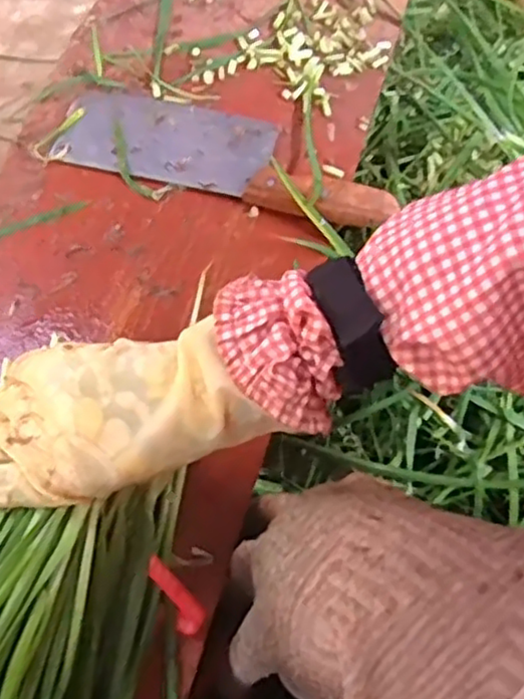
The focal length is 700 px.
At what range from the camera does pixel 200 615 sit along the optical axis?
0.405m

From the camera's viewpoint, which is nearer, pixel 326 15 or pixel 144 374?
pixel 144 374

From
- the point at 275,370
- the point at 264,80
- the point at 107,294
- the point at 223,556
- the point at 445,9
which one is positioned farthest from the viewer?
the point at 445,9

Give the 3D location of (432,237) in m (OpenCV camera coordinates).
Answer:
(0.072, -0.048, 0.310)

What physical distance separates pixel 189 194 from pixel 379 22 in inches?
10.23

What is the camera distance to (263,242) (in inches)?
20.48

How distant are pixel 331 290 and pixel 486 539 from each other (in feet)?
0.477

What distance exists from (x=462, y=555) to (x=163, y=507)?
17.2 cm

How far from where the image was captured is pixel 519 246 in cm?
28.6

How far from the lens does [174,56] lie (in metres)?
0.616

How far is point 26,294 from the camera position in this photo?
0.499 m

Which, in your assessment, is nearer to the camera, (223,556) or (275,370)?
(275,370)

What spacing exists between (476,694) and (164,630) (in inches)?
6.95

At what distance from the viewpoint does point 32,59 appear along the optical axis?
111.9 cm

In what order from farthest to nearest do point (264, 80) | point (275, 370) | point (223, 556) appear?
point (264, 80), point (223, 556), point (275, 370)

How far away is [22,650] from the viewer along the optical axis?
30.4cm

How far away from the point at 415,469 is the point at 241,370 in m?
0.355

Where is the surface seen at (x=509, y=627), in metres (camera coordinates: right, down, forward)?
(0.113, 0.128, 0.330)

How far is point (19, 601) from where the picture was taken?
0.315 meters

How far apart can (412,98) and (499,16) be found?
21.9 centimetres

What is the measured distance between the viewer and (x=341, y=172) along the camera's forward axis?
567 millimetres

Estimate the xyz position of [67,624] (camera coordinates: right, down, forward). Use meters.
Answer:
(-0.095, 0.134, 0.330)

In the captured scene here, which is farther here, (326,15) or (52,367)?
(326,15)
